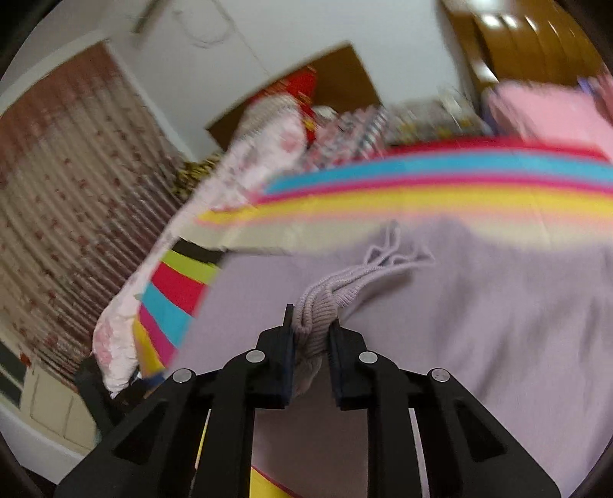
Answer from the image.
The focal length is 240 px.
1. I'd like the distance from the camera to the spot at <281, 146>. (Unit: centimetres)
107.4 centimetres
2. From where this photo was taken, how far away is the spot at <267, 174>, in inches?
39.8 inches
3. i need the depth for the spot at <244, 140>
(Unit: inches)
52.3 inches
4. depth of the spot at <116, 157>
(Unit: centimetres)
146.2 centimetres
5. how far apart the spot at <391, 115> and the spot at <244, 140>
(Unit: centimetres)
90.3 centimetres
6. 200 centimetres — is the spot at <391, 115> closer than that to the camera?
yes
